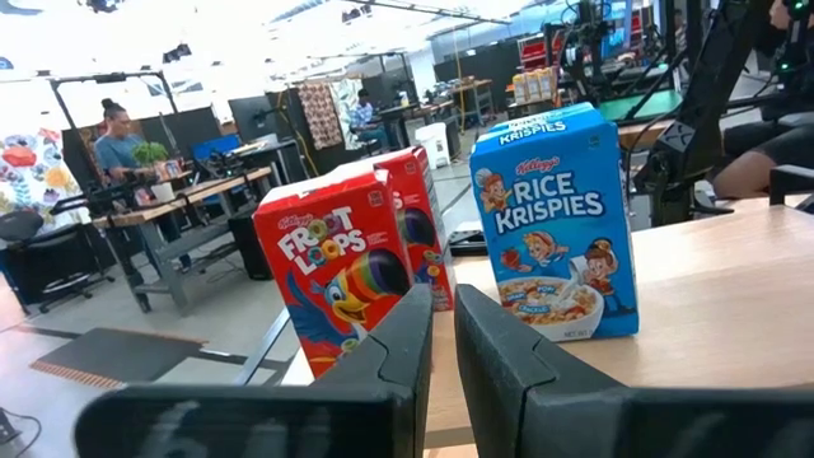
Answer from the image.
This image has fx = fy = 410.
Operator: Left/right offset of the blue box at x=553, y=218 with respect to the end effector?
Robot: 66 millimeters to the right
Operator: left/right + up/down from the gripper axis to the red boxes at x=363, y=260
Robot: 35 millimeters to the left, 34 millimeters down
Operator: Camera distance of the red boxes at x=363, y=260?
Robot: 221 millimeters
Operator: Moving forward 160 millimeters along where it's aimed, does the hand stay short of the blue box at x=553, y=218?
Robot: No
